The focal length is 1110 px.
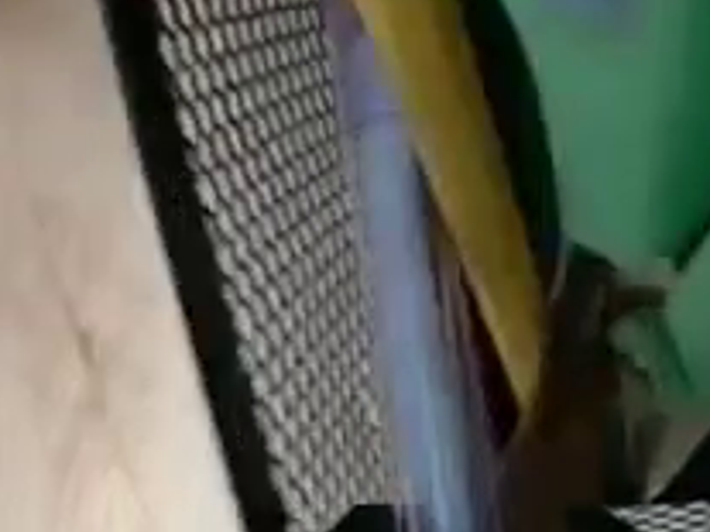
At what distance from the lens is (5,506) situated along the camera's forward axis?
23.4 cm

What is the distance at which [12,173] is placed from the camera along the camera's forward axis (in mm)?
211

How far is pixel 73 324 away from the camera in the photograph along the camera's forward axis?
0.216 metres

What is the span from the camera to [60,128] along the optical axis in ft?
0.674

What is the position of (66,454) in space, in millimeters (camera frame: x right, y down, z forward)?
(-59, 39, 225)

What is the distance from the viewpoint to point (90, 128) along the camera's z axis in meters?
0.204

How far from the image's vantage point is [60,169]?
0.208 m

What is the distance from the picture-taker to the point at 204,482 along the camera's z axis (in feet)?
0.714

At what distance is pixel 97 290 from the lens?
0.213 metres

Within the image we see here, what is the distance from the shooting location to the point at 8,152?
0.689 feet
